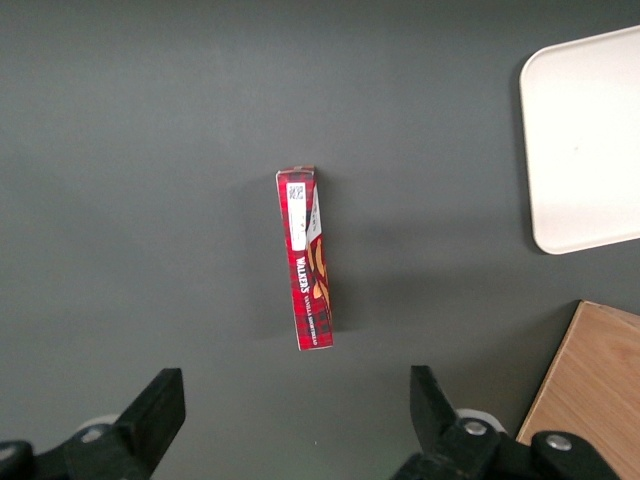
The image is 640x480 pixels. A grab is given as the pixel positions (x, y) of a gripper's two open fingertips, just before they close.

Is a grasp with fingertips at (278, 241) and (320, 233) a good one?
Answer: Yes

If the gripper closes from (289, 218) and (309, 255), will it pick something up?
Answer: No

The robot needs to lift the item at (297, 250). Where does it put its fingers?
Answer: [[281, 263], [322, 258]]

